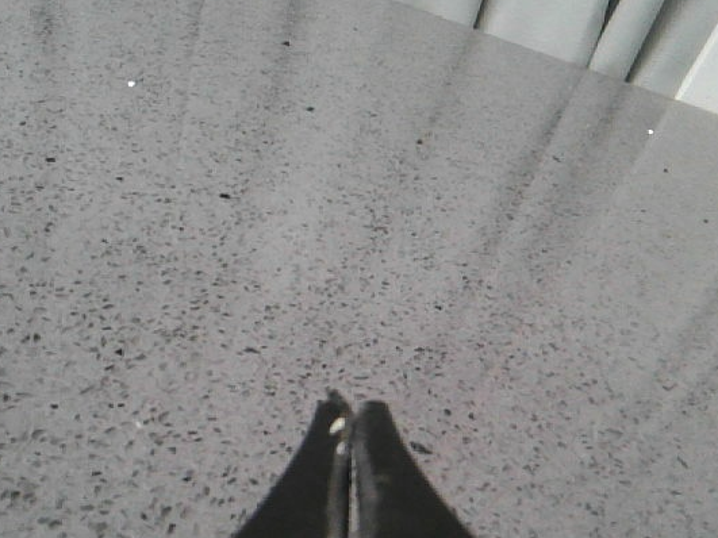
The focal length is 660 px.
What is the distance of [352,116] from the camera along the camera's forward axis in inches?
13.85

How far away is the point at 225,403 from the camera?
176 millimetres

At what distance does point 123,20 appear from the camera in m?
0.365

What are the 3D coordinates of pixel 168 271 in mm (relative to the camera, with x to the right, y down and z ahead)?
(-61, 1, 212)

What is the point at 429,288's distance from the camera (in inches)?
9.68

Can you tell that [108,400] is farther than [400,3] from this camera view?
No

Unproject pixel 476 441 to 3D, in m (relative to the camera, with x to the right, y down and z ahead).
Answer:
(0.034, 0.050, 0.192)

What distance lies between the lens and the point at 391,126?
358 millimetres

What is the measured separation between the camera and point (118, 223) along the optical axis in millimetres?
223

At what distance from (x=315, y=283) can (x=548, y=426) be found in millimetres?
88

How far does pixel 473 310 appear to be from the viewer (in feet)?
0.798

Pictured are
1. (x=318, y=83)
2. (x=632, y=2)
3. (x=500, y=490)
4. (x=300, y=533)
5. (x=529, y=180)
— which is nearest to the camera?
(x=300, y=533)

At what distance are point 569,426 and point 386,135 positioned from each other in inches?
7.42

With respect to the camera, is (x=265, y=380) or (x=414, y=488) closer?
(x=414, y=488)

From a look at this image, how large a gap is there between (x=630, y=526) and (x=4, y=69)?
11.48 inches

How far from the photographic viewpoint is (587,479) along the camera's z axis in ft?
0.633

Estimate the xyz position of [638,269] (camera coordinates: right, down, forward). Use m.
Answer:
(0.129, 0.000, 0.308)

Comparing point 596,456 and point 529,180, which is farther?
point 529,180

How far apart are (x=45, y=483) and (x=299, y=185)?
0.533 ft

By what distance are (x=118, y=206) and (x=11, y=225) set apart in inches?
1.38

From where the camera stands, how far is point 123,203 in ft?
0.764

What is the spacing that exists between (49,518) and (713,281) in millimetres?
299

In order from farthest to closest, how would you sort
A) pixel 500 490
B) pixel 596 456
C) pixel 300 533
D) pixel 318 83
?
pixel 318 83
pixel 596 456
pixel 500 490
pixel 300 533
